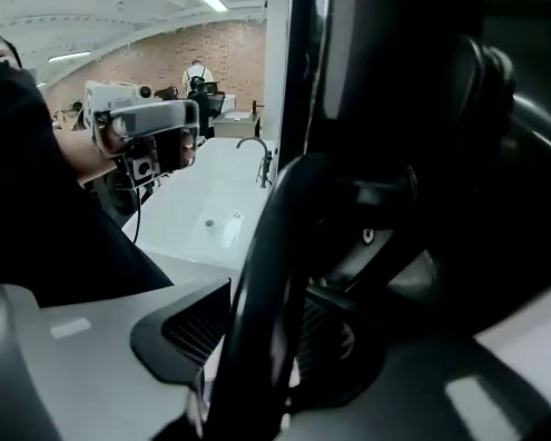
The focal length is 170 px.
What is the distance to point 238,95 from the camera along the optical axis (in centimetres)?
286.3

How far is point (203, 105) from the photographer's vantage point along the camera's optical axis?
6.124 feet

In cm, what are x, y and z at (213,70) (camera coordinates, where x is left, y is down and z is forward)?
(123.1, -304.0, 247.2)

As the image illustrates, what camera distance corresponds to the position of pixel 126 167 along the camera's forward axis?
0.508ft

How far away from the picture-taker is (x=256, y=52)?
7.381 ft

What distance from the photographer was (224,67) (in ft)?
8.005

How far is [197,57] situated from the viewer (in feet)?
7.373

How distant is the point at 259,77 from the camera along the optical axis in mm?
2597

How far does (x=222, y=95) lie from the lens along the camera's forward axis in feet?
6.158

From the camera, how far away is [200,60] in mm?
2302
